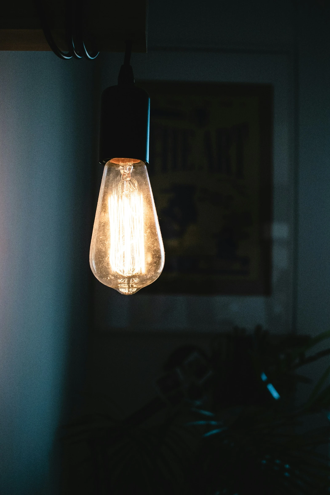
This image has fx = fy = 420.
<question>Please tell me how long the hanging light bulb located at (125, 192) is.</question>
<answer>roughly 20.8 cm</answer>
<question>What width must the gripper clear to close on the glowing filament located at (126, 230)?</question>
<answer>roughly 2.8 cm</answer>
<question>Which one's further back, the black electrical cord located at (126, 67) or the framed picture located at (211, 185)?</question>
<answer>the framed picture</answer>
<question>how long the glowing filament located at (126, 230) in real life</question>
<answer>roughly 8.0 cm</answer>
